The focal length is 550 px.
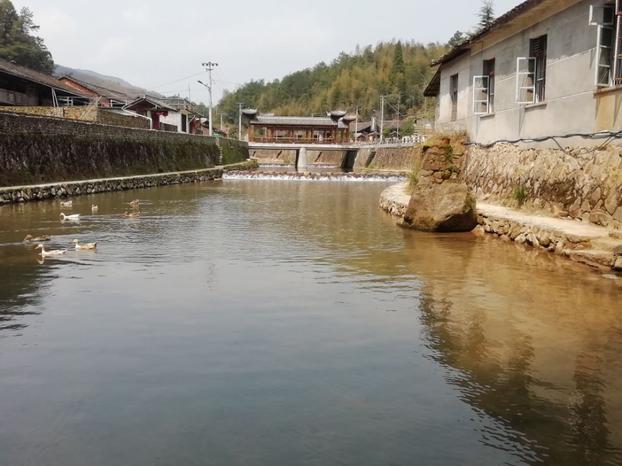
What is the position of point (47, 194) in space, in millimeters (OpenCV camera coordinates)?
(-10657, -1560, 22203)

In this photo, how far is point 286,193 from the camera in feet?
98.4

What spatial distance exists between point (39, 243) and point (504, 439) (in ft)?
36.7

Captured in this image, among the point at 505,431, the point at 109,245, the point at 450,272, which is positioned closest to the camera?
the point at 505,431

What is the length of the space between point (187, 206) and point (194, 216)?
3584 mm

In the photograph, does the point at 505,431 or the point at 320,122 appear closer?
the point at 505,431

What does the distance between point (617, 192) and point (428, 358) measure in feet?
24.7

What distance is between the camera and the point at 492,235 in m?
14.4

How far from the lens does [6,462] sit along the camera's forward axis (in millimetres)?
3953

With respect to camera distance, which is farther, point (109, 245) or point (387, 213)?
point (387, 213)

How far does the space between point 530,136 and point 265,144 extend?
53057 millimetres

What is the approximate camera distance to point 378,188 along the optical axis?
1428 inches

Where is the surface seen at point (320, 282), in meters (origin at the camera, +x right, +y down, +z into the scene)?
(0.16, 0.86, 9.48)

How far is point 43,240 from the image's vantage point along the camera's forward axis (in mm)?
12484

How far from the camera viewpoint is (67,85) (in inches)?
2010

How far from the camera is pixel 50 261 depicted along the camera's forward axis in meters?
10.7

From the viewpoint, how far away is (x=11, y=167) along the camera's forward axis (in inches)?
859

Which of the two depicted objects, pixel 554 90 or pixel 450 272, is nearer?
pixel 450 272

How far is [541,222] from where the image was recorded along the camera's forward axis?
41.9 feet

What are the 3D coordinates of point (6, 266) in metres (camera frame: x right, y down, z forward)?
(-5.64, 0.63, 10.18)

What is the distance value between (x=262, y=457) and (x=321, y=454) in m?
0.45

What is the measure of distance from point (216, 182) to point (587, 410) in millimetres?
36288

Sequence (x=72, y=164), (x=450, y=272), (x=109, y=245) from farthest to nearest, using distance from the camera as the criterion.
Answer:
1. (x=72, y=164)
2. (x=109, y=245)
3. (x=450, y=272)
